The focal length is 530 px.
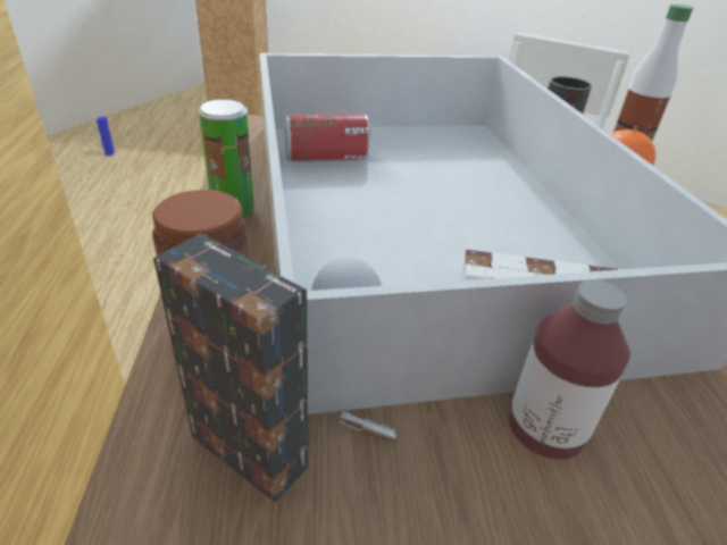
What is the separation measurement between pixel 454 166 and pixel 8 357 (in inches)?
29.85

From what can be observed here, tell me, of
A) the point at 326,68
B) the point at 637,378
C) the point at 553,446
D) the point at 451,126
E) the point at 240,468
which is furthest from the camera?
the point at 451,126

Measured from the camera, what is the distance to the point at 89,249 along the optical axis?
7.197 ft

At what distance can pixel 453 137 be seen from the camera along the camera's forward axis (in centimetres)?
90.0

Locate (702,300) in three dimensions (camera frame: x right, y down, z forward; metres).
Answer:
(0.275, 0.023, 0.431)

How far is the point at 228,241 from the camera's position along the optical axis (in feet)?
1.419

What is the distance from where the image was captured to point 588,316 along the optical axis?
13.65 inches

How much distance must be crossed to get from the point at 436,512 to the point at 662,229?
375 mm

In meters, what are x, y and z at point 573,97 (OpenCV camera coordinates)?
(0.349, -0.292, 0.885)

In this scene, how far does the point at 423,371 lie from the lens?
0.422 metres

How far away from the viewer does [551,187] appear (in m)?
0.750

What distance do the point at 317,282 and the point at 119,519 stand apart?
234mm

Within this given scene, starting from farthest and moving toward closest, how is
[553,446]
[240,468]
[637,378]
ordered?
[637,378], [553,446], [240,468]

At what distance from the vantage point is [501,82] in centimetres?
88.2

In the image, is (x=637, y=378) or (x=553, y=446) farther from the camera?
(x=637, y=378)

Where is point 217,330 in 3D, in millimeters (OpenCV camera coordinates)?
(-82, 33, 298)

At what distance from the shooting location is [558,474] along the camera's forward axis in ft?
1.303

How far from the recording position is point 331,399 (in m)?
0.422

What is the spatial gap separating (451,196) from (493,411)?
364 millimetres

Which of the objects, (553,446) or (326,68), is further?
(326,68)

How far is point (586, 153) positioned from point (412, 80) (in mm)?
340

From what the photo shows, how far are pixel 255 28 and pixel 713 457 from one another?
2.663 m

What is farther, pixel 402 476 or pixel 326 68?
pixel 326 68
